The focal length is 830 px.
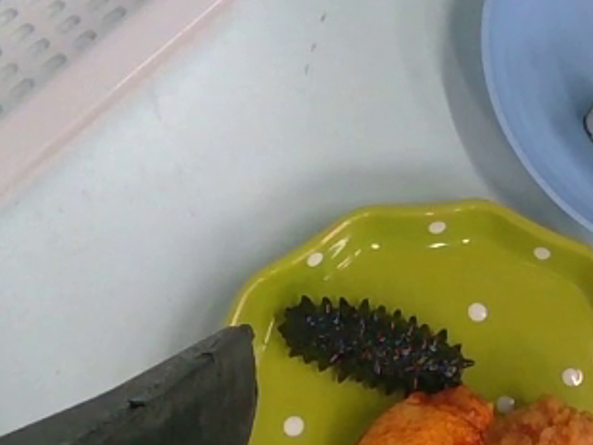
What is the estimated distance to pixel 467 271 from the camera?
339mm

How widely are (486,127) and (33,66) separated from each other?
0.617 ft

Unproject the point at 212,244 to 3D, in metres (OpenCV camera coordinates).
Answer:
(-0.032, 0.009, 0.356)

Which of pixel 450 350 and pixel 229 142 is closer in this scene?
pixel 450 350

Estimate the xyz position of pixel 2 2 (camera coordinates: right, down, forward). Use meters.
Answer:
(-0.116, -0.090, 0.381)

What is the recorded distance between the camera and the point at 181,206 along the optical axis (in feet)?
1.18

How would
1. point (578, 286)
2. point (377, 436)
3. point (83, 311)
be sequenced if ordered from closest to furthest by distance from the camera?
point (377, 436), point (578, 286), point (83, 311)

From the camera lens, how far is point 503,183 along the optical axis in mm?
355

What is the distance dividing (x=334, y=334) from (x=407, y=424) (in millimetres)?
45

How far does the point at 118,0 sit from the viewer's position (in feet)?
1.24

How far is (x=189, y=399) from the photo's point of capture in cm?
12.5

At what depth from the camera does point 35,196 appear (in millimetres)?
365

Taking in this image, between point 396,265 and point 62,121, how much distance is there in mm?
136

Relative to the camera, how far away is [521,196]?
354mm

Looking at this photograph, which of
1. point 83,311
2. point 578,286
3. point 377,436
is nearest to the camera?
point 377,436

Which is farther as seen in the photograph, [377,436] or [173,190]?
[173,190]

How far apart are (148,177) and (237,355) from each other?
0.750 feet

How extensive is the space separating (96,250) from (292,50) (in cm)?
11.6

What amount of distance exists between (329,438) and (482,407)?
6.7 cm

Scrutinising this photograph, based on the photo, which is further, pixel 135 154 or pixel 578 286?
pixel 135 154

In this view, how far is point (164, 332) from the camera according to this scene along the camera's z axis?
34.9cm

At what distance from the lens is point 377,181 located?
35.9 cm

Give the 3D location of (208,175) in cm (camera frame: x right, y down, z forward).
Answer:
(-3.4, -1.9, 36.3)
